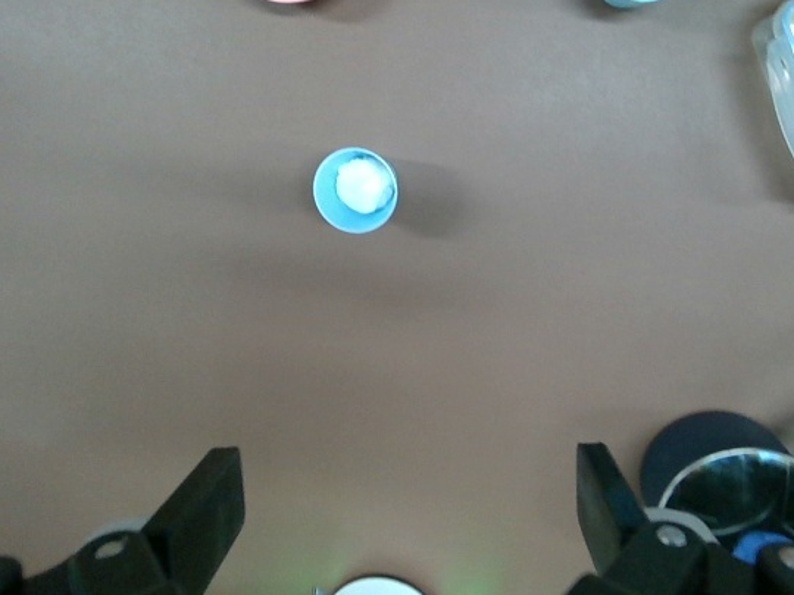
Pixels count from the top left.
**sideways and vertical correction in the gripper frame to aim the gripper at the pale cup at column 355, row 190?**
Left: 8.0 centimetres; up: 6.6 centimetres.

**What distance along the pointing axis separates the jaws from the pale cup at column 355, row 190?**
42.0 centimetres.

